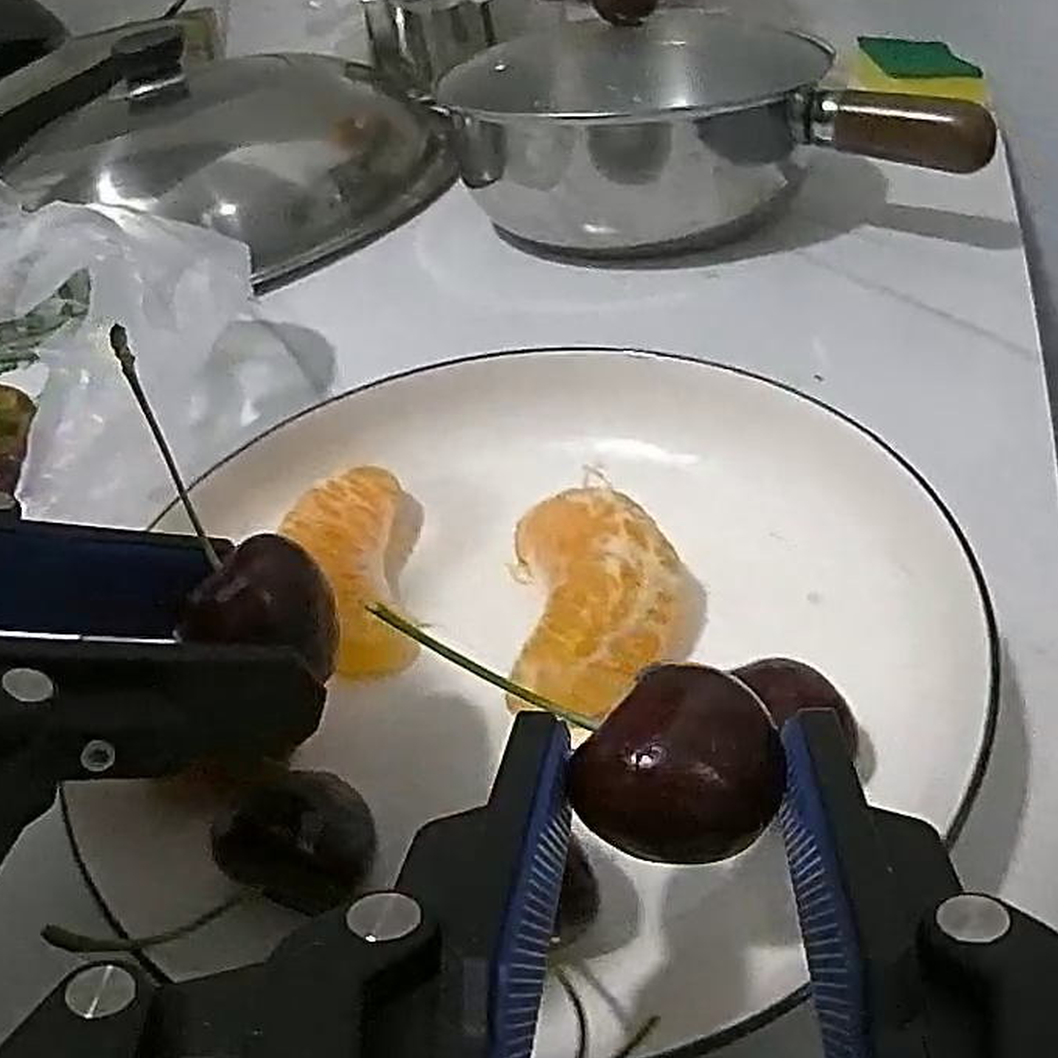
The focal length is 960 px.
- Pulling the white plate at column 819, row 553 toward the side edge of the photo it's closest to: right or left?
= right
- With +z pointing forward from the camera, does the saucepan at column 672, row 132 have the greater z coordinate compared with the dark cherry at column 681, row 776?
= yes
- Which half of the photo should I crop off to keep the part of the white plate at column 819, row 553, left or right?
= left
